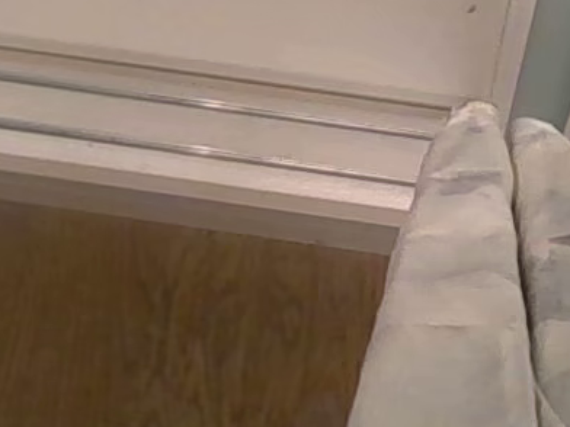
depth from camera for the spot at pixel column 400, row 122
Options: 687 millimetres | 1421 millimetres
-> 687 millimetres
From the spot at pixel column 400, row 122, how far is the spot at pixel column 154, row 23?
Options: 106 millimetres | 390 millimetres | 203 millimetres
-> 203 millimetres
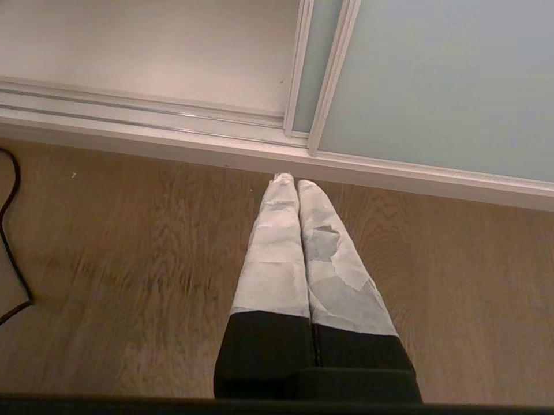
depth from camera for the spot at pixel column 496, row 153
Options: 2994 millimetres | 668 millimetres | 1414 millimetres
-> 668 millimetres
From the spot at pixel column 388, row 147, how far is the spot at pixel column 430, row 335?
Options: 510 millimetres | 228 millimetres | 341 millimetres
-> 341 millimetres
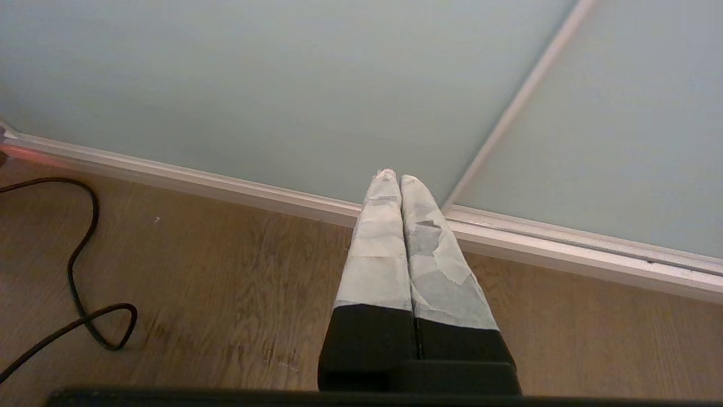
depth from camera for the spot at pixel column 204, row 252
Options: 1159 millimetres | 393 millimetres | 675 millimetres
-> 675 millimetres
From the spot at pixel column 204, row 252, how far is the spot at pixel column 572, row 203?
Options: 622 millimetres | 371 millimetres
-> 622 millimetres
